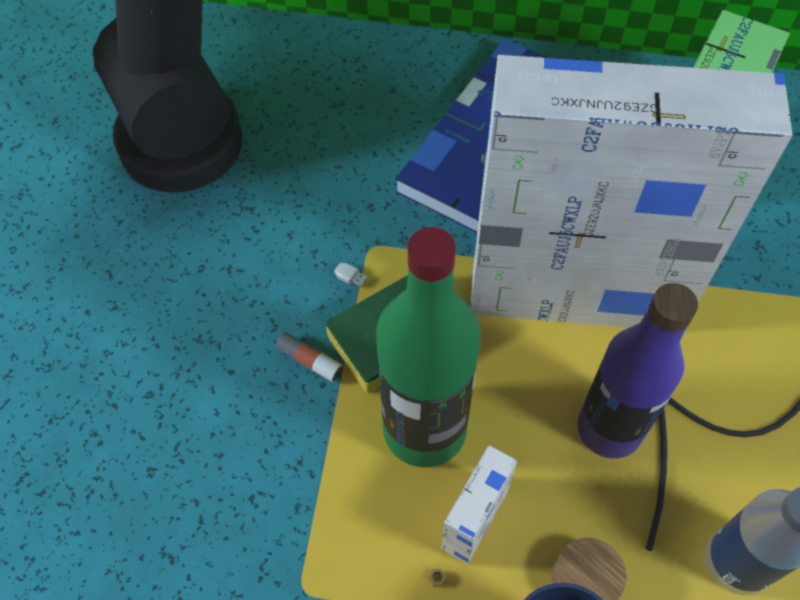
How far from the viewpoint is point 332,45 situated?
1055 millimetres

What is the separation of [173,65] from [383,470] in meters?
0.419

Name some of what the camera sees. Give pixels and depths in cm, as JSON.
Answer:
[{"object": "bottle", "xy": [637, 375], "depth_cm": 67.3}, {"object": "plug", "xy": [350, 274], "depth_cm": 88.9}]

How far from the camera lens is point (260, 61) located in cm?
104.4

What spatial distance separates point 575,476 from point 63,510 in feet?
1.468

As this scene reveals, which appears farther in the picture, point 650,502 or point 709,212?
point 650,502

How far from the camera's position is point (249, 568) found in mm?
761

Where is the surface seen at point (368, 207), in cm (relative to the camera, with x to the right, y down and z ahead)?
(-3.3, -9.6, 94.2)

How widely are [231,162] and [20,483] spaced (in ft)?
1.249

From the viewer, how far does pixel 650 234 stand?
28.74 inches

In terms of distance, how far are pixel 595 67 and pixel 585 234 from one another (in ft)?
0.484

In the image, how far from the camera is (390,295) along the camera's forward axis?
33.64 inches

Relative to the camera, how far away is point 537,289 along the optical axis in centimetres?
82.3

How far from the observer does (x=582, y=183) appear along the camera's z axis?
2.235 ft

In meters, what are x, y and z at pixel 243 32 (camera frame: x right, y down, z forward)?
(-0.184, -0.315, 1.067)

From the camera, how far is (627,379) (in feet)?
2.234

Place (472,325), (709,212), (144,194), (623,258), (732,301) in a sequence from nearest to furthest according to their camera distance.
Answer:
(472,325), (709,212), (623,258), (732,301), (144,194)

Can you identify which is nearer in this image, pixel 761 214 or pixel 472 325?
pixel 472 325
